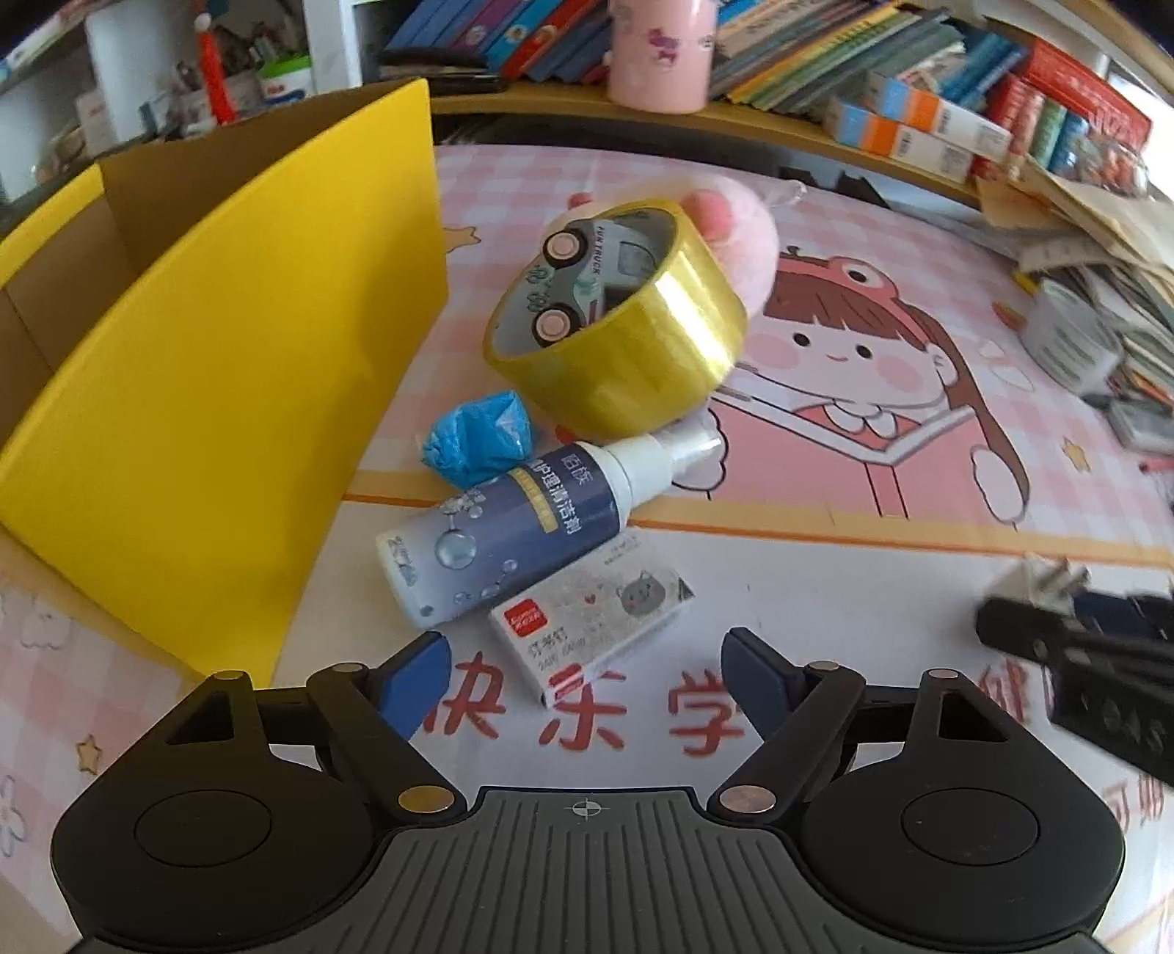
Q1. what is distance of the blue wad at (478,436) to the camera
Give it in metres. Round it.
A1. 0.16 m

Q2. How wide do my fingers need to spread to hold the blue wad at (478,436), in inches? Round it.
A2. 1 in

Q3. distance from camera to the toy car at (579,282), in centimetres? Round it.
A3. 16 cm

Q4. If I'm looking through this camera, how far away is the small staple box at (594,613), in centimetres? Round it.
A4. 16 cm

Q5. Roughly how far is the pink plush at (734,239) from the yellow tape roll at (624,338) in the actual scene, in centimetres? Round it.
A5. 9 cm

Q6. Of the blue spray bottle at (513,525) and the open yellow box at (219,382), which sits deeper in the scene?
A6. the blue spray bottle

